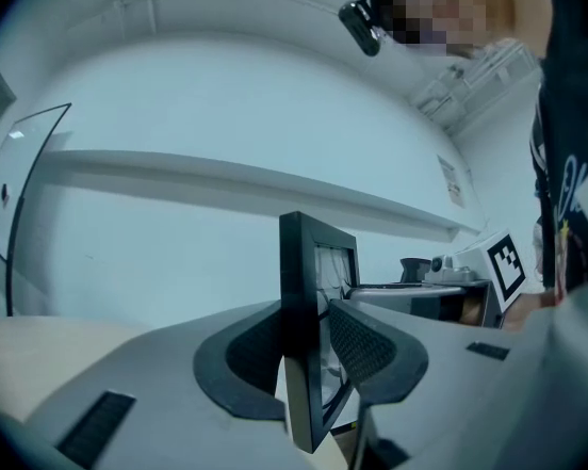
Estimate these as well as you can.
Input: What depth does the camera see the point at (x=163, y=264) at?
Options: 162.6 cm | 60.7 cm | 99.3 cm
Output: 60.7 cm
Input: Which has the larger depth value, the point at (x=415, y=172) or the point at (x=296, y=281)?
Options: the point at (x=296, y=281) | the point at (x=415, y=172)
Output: the point at (x=415, y=172)
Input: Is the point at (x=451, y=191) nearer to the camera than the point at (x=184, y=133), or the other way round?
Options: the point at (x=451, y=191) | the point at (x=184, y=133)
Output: the point at (x=184, y=133)
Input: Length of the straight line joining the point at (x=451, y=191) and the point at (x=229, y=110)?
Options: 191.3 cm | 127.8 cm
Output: 191.3 cm
